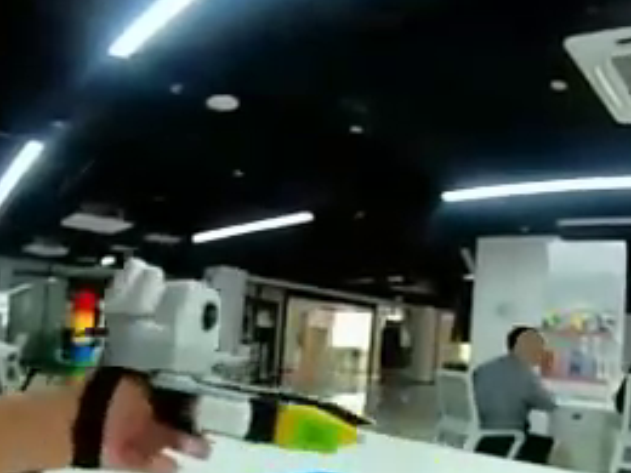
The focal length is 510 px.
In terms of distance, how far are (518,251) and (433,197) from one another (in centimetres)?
93.7

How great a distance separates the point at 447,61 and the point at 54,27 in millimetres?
2346

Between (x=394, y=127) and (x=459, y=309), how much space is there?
1896 mm

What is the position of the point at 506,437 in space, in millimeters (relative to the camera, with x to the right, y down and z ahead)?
(1103, 1131, 2643)

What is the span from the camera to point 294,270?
16.324ft

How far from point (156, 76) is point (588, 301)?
3.692 m

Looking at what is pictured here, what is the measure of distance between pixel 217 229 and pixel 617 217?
4.051 meters

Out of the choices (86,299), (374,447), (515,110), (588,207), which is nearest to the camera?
(374,447)

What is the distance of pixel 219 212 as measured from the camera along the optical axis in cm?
535.0

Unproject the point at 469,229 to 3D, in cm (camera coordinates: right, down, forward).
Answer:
(146.3, -10.5, 479.6)

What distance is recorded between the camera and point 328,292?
4808 mm

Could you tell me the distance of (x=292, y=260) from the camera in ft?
16.459

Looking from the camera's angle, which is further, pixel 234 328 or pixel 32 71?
pixel 234 328

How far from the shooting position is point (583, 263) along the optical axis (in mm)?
3957

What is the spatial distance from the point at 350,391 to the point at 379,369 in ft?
1.077

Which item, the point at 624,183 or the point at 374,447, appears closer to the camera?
the point at 374,447

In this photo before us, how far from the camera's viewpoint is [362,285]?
4.766m

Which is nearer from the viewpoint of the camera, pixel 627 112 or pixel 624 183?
pixel 627 112

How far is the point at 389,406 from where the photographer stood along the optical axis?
14.041 ft

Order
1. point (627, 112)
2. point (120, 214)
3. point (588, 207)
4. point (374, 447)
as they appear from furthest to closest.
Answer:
1. point (120, 214)
2. point (588, 207)
3. point (627, 112)
4. point (374, 447)

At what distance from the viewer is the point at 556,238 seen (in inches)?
174.77

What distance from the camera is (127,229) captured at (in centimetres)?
550.8

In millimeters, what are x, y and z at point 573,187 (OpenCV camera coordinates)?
(2039, -487, 3778)
